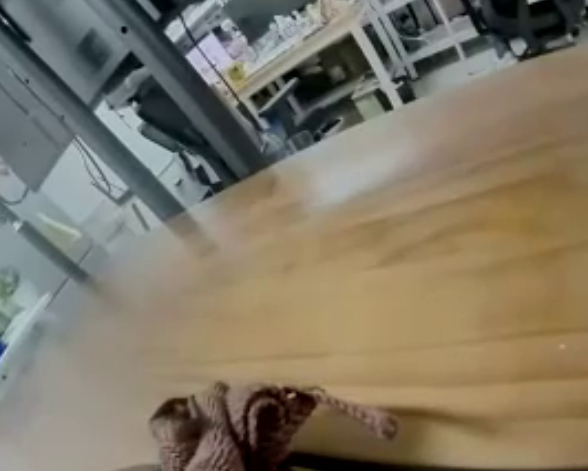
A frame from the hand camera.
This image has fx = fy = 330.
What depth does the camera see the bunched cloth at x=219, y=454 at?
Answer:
It's 7.3 cm away.
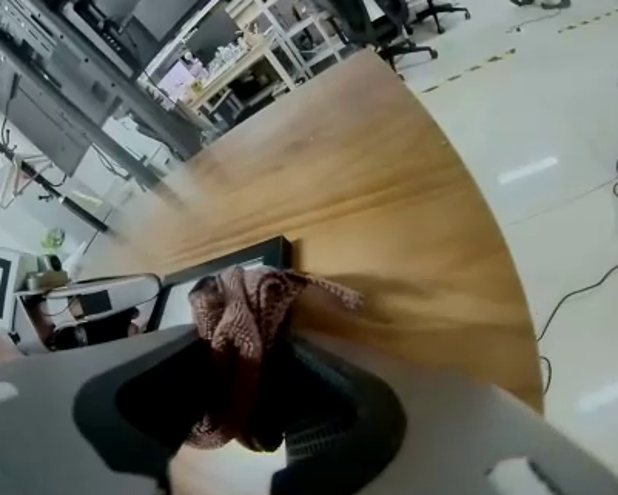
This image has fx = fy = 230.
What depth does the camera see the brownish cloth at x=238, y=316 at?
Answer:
It's 8.6 cm away.
